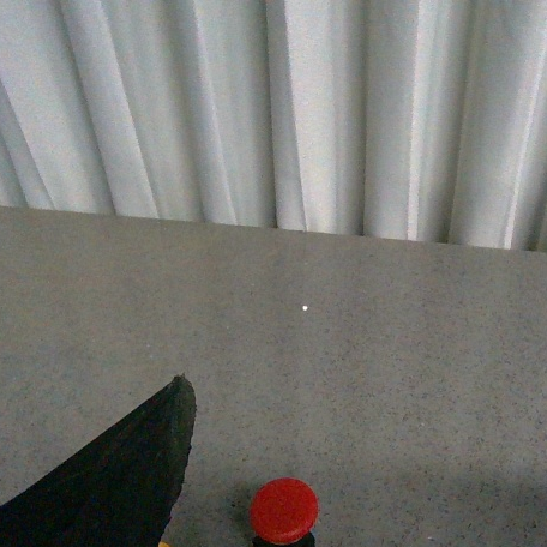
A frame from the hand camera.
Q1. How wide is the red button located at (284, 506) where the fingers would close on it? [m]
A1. 0.036 m

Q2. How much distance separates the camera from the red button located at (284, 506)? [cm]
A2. 26.2 cm

